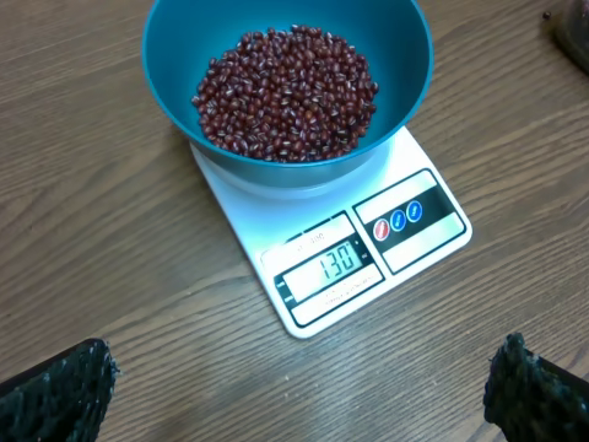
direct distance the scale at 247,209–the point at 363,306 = 10cm.
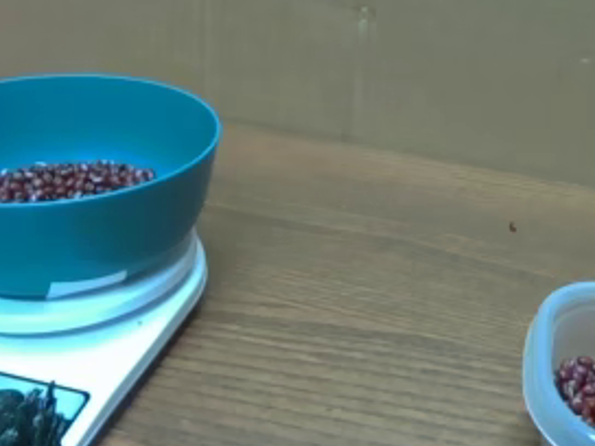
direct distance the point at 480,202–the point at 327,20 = 21cm.
